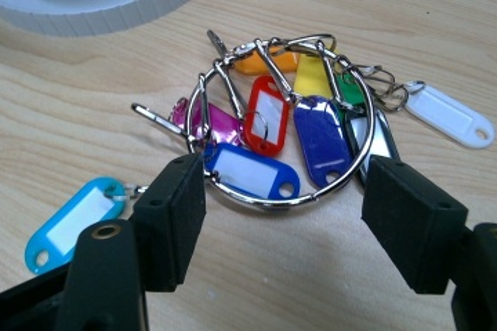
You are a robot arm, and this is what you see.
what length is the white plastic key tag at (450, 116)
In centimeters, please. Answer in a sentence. Judging from the image, the white plastic key tag at (450, 116) is about 4.7cm long.
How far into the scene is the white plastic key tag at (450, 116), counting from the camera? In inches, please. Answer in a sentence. Measured from the camera, the white plastic key tag at (450, 116) is 6.0in away.
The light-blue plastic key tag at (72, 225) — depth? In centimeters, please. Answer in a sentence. The light-blue plastic key tag at (72, 225) has a depth from the camera of 12.8cm.
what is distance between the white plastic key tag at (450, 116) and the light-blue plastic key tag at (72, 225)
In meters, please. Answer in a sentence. The estimated distance from the light-blue plastic key tag at (72, 225) to the white plastic key tag at (450, 116) is 0.188m.
